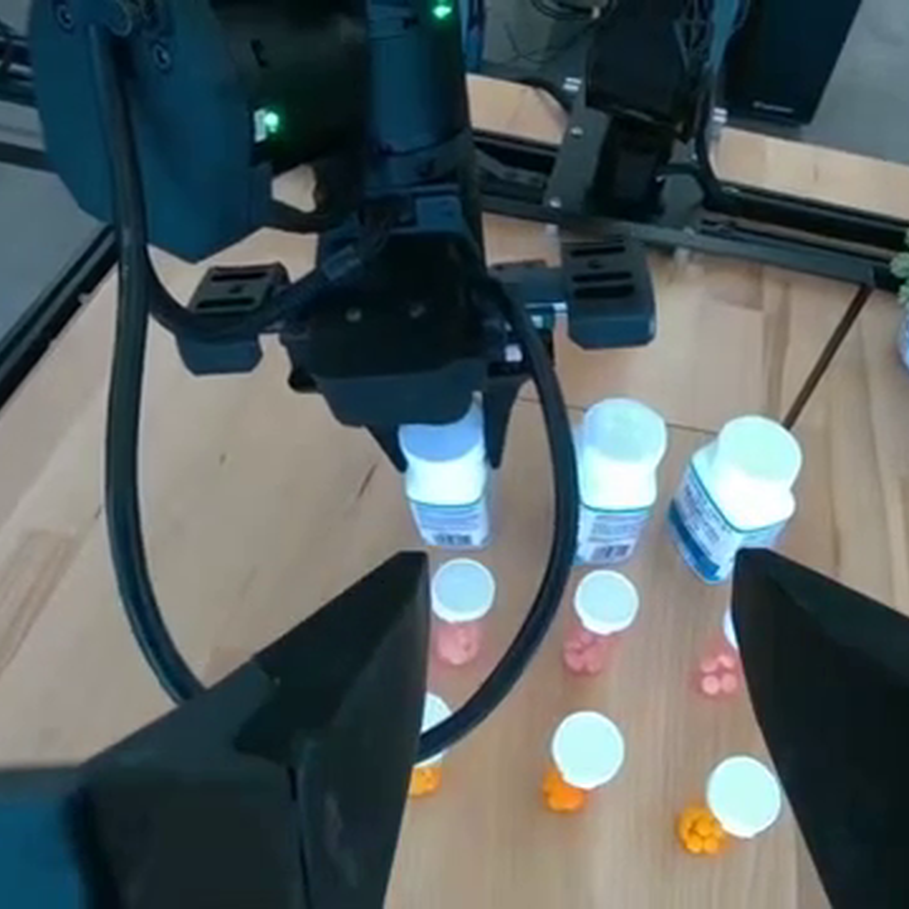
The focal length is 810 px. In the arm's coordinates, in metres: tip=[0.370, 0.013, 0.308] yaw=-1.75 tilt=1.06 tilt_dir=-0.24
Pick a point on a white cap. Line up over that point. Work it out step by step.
White cap: at (587, 743)
Spot straight below the gripper: below the picture
Error right in the picture ≈ 0.034 m
Error up in the picture ≈ 0.057 m
Picture right, in the arm's axes = (cos(yaw), sin(yaw)) = (cos(-1.75), sin(-1.75)) = (-0.178, -0.984)
Picture up, in the arm's axes = (-sin(yaw), cos(yaw)) = (0.984, -0.178)
Move = error right × picture right + error up × picture up = 0.034 × (-0.178, -0.984) + 0.057 × (0.984, -0.178) = (0.050, -0.044) m
Target = tip + move = (0.370, 0.013) + (0.050, -0.044) = (0.420, -0.031) m
Length of the move = √(0.050² + (-0.044)²) = 0.067 m
Lined up before the move (within 0.02 m)? 0.067 ≥ 0.02, so no
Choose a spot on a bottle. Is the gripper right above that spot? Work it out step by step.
Bottle: at (733, 506)
Spot straight below the gripper: below the picture
Error right in the picture ≈ 0.108 m
Error up in the picture ≈ 0.168 m
Picture right, in the arm's axes = (cos(yaw), sin(yaw)) = (cos(-1.75), sin(-1.75)) = (-0.178, -0.984)
Picture up, in the arm's axes = (-sin(yaw), cos(yaw)) = (0.984, -0.178)
Move = error right × picture right + error up × picture up = 0.108 × (-0.178, -0.984) + 0.168 × (0.984, -0.178) = (0.146, -0.136) m
Target = tip + move = (0.370, 0.013) + (0.146, -0.136) = (0.516, -0.123) m
Length of the move = √(0.146² + (-0.136)²) = 0.200 m
Lined up (within 0.02 m)? 0.200 ≥ 0.02, so no
